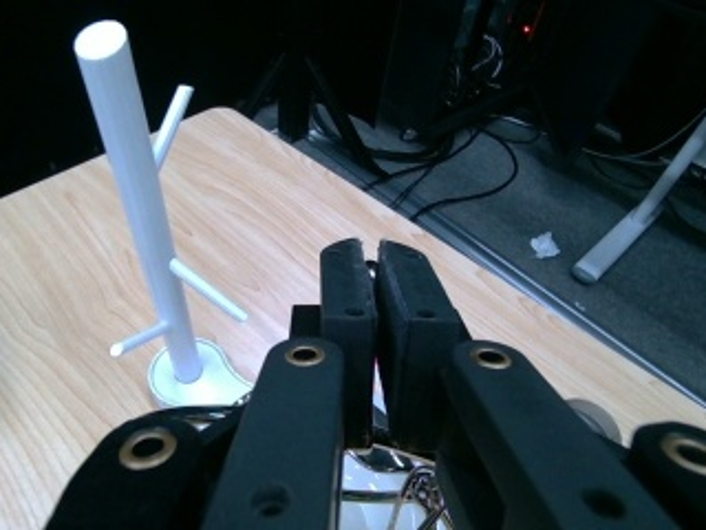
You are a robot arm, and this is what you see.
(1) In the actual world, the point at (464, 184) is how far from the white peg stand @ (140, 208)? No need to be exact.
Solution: As the crow flies, the point at (464, 184) to the white peg stand @ (140, 208) is 148 cm.
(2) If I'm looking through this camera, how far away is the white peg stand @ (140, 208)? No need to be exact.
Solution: From the viewpoint of this photo, the white peg stand @ (140, 208) is 22 cm away.
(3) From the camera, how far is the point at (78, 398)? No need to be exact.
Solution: Seen from the camera, the point at (78, 398) lies at a depth of 34 cm.
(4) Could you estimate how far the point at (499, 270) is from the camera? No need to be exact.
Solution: The estimated depth of the point at (499, 270) from the camera is 137 cm.
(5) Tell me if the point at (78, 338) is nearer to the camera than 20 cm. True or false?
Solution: false
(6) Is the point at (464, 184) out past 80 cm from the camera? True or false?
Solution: true
